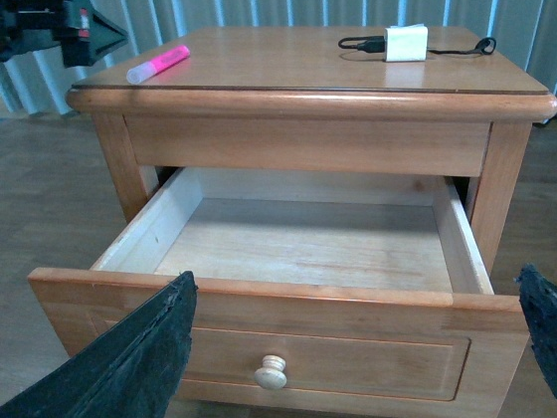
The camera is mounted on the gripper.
the round pale knob real width:
0.8 in
